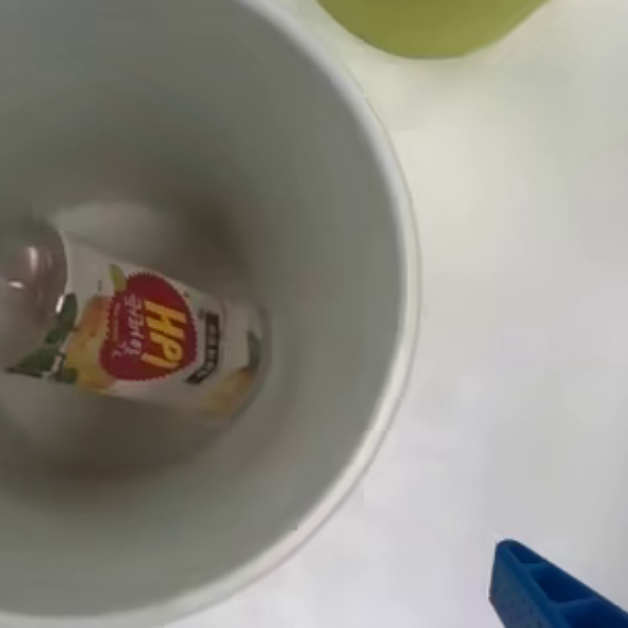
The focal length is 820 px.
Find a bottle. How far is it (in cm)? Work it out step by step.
Pixel: (25, 296)
Edge pixels: (33, 374), (63, 236)
Apparent size = √((63 − 33)² + (374 − 236)²) = 141 px
Physical size ≈ 5.8 cm
Distance from the camera = focal length × physical size ÷ apparent size = 820 × 5.8 ÷ 141 = 33.7 cm
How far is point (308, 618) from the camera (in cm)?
46.0
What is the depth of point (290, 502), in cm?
26.2
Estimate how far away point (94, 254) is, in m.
0.34
